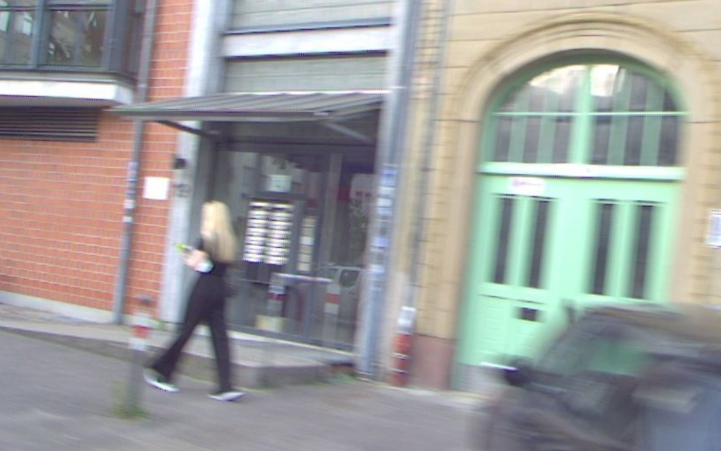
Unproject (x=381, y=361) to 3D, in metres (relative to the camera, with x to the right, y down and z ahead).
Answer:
(0.25, 1.52, 9.98)

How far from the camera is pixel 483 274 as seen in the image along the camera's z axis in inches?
383

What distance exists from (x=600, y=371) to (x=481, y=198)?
22.8 feet

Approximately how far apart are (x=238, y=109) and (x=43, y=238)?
5.42 m

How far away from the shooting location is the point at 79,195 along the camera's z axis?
13446 millimetres

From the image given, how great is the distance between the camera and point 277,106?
969cm

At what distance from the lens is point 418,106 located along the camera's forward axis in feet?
33.1

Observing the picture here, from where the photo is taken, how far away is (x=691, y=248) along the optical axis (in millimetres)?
8127

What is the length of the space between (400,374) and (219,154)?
178 inches

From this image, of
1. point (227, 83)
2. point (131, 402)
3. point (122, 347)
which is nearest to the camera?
point (131, 402)

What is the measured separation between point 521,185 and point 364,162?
87.0 inches

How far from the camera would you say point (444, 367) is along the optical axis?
954cm

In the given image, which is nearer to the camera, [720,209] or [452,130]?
[720,209]

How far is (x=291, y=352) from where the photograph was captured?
1021 cm

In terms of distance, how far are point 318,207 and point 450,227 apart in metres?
4.08

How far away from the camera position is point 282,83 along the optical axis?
11.9 metres

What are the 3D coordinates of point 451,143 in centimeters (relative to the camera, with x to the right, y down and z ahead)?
(103, -87, 976)

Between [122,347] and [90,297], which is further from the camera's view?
[90,297]

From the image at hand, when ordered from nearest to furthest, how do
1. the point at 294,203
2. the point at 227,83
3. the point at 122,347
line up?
the point at 122,347 < the point at 294,203 < the point at 227,83

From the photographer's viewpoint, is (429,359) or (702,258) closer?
(702,258)

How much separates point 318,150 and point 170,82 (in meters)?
2.62

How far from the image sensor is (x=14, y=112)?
575 inches

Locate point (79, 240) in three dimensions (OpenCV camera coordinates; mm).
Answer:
(-4207, 231, 13351)
